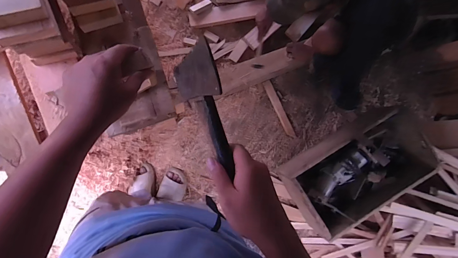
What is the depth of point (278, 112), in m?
1.433
